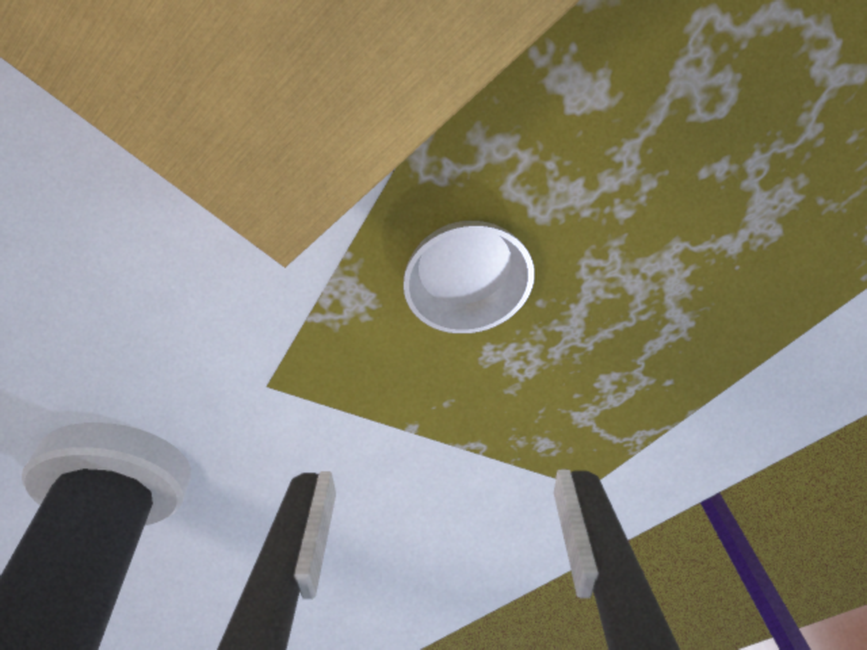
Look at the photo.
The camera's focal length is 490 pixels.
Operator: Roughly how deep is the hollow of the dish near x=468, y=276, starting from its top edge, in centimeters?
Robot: 1.4
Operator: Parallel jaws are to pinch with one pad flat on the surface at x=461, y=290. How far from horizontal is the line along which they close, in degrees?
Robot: 90
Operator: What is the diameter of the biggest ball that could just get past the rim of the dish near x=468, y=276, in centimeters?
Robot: 5.5
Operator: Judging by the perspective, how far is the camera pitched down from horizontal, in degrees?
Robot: 49
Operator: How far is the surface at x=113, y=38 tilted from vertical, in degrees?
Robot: 90
